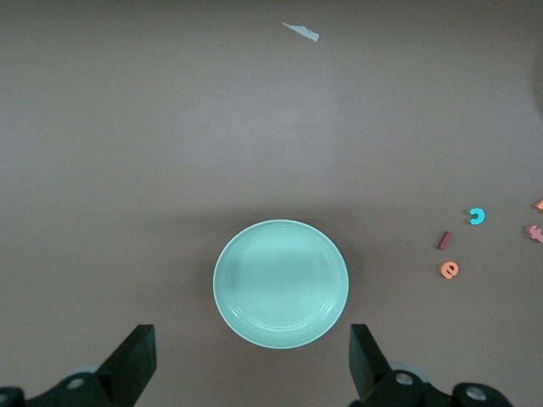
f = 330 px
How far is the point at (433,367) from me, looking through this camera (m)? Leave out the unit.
0.522

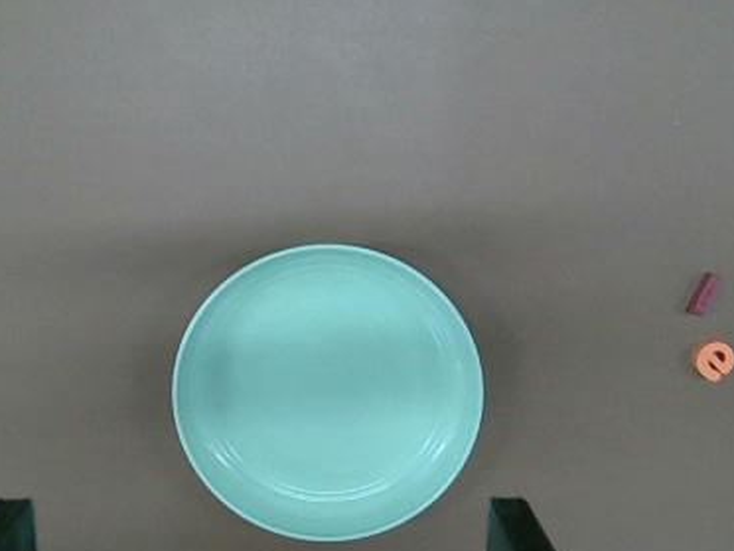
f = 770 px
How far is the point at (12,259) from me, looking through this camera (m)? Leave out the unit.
0.482

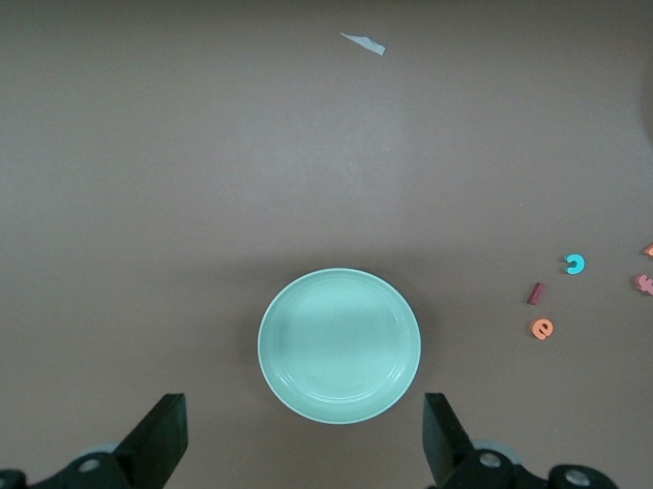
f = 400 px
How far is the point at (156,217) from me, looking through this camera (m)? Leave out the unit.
0.492

